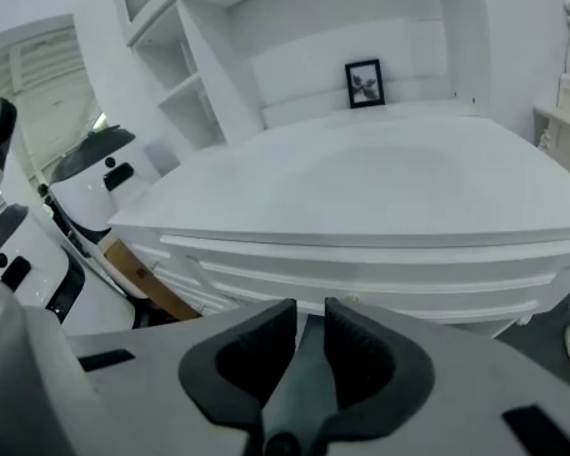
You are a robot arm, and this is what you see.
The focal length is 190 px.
[request] What's the distance between the spot at pixel (218,74) and the spot at pixel (324,200)? [centimetres]
[reply] Close to 58.7 cm.
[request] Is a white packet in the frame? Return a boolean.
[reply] False
[request] The spot at pixel (155,228) or the spot at pixel (206,305), which one's closer?
[reply] The closer one is the spot at pixel (155,228).
[request] At which pixel can you see a white cabinet, and how far away, in centimetres?
[reply] (406,260), 14.4 cm
